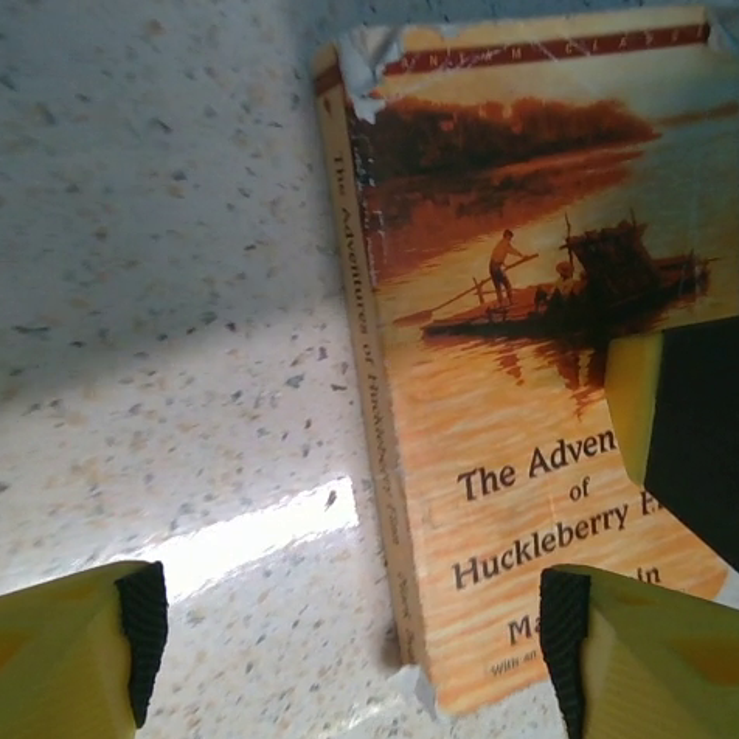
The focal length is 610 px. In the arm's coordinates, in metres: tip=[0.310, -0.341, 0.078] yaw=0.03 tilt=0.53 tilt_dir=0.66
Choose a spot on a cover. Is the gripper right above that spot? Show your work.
Cover: at (544, 357)
Where the gripper would land: (242, 470)
Error right in the image ≈ 0.073 m
Error up in the image ≈ 0.026 m
Image right, in the arm's axes = (cos(yaw), sin(yaw)) = (cos(0.03), sin(0.03)) = (1.000, 0.030)
Image up, in the arm's axes = (-sin(yaw), cos(yaw)) = (-0.030, 1.000)
Move = error right × image right + error up × image up = 0.073 × (1.000, 0.030) + 0.026 × (-0.030, 1.000) = (0.072, 0.028) m
Target = tip + move = (0.310, -0.341) + (0.072, 0.028) = (0.382, -0.313) m
Distance to move = √(0.072² + 0.028²) = 0.077 m
Lined up (within 0.02 m)? 0.077 ≥ 0.02, so no
